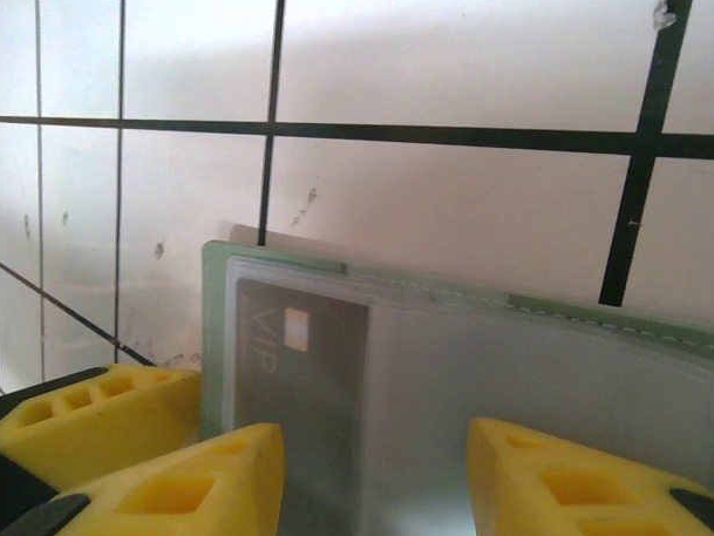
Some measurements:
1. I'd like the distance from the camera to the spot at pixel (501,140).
Approx. 3.8 in.
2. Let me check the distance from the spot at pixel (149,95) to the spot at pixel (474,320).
Approx. 6.3 in.
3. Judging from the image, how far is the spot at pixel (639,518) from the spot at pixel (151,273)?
Approx. 7.3 in.
